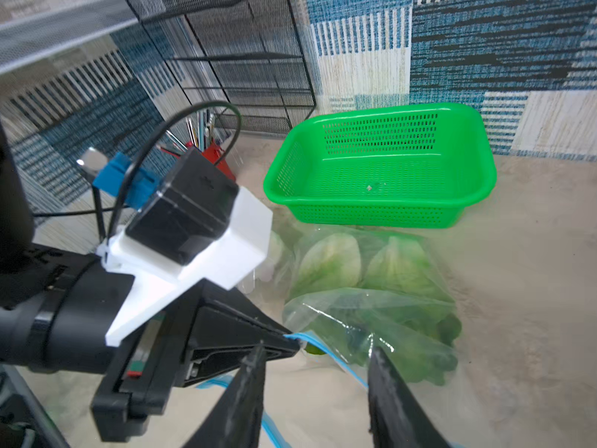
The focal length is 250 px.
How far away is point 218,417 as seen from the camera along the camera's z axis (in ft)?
0.216

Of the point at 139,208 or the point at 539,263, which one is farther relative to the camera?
the point at 539,263

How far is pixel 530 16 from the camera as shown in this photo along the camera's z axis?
1.182 feet

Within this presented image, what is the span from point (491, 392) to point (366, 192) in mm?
354

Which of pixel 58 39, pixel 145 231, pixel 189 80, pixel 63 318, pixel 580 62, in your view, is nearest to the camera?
pixel 145 231

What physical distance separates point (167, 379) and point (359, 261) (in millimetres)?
281

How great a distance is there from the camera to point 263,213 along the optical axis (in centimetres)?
12.2

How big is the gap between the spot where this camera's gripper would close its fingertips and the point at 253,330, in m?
0.088

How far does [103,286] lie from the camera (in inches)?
6.10

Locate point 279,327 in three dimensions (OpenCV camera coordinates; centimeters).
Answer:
(-1.3, 7.1, 18.9)

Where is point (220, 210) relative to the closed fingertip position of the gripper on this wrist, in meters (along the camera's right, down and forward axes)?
(-0.039, -0.055, 0.009)

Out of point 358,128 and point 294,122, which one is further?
point 294,122

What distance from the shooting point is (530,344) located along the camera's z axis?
285 millimetres

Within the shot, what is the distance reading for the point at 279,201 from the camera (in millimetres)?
439

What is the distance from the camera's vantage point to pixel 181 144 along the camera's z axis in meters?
0.633

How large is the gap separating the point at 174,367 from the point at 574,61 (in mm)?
631

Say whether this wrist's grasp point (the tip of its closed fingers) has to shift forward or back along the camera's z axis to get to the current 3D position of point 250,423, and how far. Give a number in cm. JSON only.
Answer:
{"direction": "back", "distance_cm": 1.8}

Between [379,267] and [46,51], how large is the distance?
2.366ft

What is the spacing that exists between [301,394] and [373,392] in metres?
0.288

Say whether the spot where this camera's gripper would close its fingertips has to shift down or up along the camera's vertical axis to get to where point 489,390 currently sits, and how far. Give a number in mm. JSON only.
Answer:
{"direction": "down", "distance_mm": 127}

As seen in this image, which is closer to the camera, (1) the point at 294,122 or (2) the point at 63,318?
(2) the point at 63,318

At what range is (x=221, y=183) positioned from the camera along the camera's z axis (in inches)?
4.49

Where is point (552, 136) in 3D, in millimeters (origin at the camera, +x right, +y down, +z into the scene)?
(484, -155, 439)

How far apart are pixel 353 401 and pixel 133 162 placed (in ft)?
1.087

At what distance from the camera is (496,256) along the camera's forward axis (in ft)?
1.189

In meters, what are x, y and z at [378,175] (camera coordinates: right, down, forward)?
(0.179, -0.099, 0.540)

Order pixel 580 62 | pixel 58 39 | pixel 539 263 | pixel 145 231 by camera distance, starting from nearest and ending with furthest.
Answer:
1. pixel 145 231
2. pixel 539 263
3. pixel 580 62
4. pixel 58 39
